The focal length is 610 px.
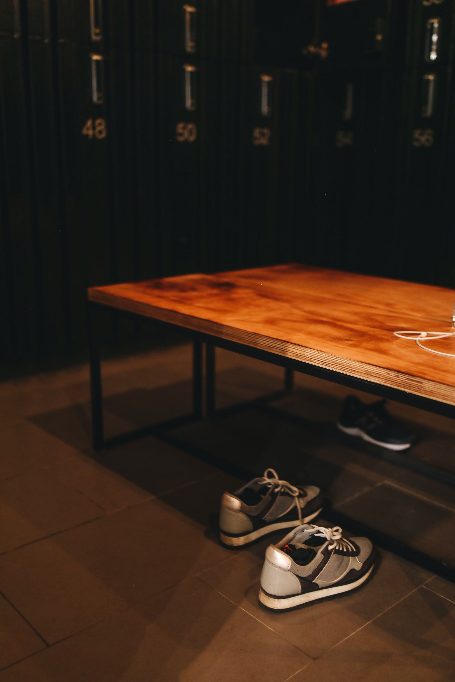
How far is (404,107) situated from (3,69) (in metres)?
2.09

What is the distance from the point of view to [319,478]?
1.96m

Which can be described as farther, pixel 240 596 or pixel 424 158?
pixel 424 158

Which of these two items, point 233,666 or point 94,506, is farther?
point 94,506

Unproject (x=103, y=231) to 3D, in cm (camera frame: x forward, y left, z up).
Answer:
(310, 63, 55)

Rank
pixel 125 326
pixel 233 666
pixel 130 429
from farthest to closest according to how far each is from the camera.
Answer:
pixel 125 326 > pixel 130 429 > pixel 233 666

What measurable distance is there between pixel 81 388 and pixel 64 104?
1.32 meters

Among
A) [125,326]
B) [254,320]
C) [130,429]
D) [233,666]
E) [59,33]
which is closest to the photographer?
[233,666]

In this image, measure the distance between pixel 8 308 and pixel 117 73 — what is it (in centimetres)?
127

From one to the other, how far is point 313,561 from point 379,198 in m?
2.69

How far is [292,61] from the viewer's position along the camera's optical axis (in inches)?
145

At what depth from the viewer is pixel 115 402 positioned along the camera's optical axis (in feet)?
8.54

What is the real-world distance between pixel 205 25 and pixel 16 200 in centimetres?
142

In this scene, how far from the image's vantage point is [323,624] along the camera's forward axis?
1.30 meters

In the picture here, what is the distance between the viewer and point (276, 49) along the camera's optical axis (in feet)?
11.8

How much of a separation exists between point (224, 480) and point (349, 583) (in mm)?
617

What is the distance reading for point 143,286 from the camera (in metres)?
1.97

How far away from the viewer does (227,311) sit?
162cm

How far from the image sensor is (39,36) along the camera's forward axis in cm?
271

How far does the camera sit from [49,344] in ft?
9.91

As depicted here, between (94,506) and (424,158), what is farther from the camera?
(424,158)

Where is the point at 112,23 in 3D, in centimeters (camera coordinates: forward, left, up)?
(293, 55, 153)

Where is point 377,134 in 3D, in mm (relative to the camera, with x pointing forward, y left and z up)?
(3553, -872, 1203)
